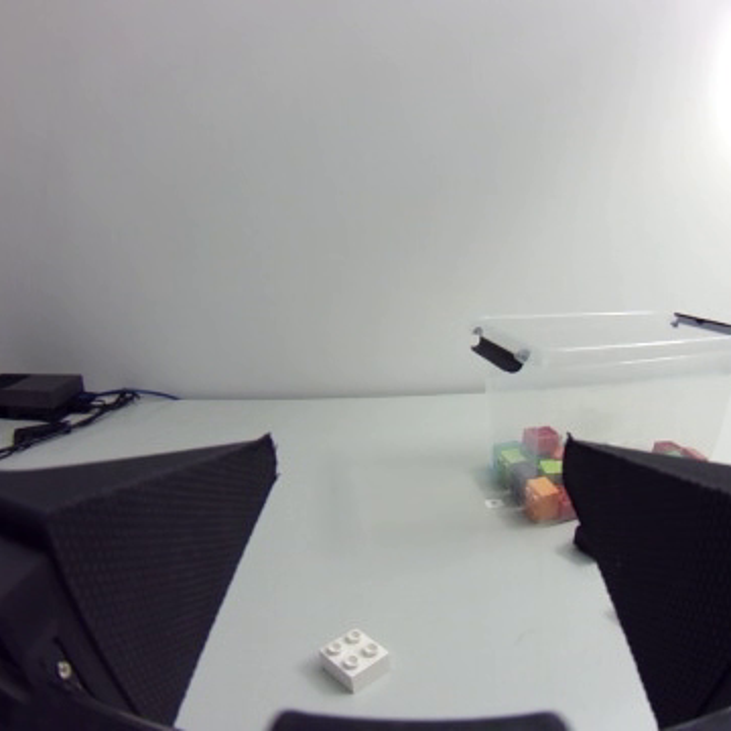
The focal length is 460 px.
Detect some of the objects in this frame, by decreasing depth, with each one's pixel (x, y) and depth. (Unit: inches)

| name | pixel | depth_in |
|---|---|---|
| red cube | [543, 441] | 15.7 |
| orange cube | [543, 498] | 15.7 |
| white toy brick | [354, 658] | 8.9 |

